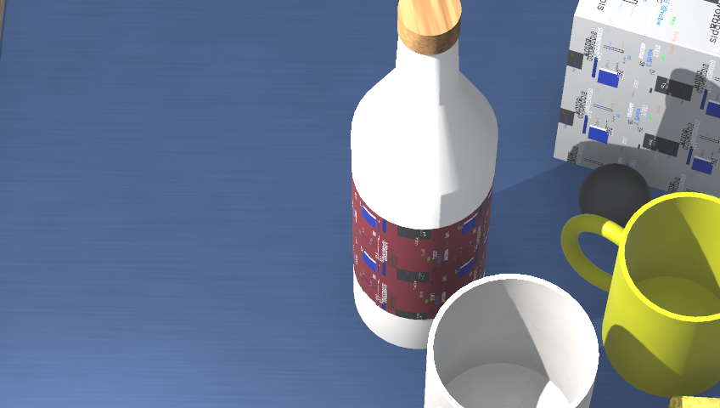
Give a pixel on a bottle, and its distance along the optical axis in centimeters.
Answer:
[420,179], 112.2 centimeters

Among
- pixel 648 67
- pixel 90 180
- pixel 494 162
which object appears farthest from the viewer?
pixel 90 180

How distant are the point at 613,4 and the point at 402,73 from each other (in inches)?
7.29

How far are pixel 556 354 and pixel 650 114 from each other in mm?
150

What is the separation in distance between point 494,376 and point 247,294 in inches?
6.06

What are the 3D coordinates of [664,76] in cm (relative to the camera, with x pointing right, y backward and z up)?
(16.9, -123.4, 7.1)

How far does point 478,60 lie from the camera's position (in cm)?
138.5

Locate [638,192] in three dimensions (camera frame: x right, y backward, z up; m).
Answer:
(0.162, -1.296, 0.007)

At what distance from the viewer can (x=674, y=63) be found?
1.22 meters

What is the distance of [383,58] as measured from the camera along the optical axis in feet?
4.55

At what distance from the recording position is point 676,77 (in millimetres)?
1231

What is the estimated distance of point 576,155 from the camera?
1340 millimetres

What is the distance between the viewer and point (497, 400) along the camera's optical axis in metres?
1.27

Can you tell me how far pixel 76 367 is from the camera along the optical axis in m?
1.29

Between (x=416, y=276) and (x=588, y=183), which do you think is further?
(x=588, y=183)

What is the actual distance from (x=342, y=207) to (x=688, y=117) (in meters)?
0.22

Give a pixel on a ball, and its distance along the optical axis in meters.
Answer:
(614,193), 1.293 meters

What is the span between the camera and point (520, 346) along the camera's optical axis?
1260 millimetres
